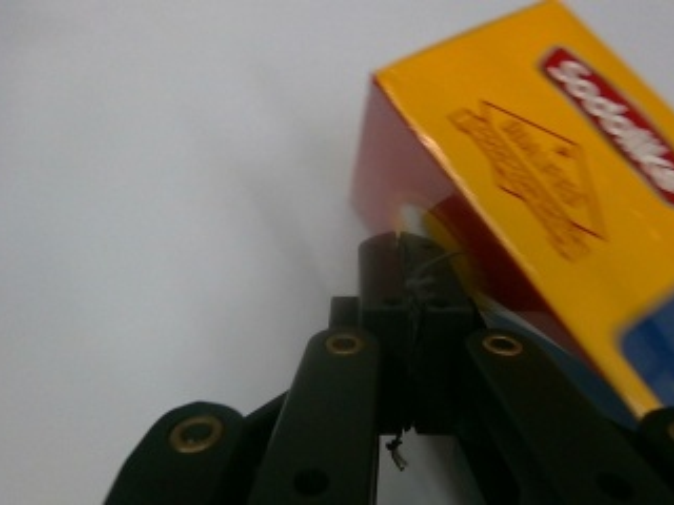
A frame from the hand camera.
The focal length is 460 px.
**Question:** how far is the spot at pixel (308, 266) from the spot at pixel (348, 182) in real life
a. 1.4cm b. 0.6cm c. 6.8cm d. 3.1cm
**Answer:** d.

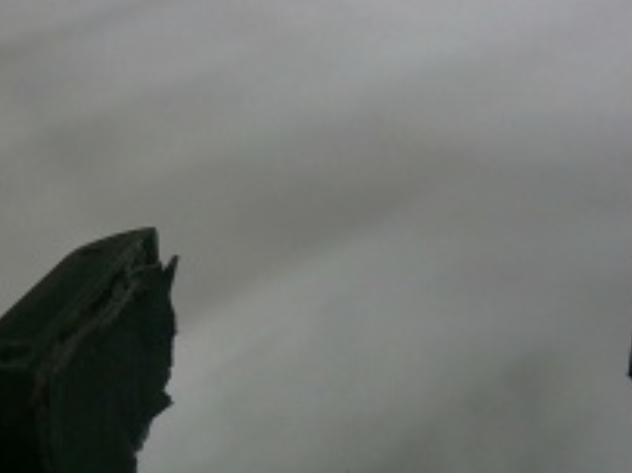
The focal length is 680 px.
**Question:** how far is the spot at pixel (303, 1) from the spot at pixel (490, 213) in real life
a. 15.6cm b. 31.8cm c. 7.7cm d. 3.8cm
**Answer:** a.

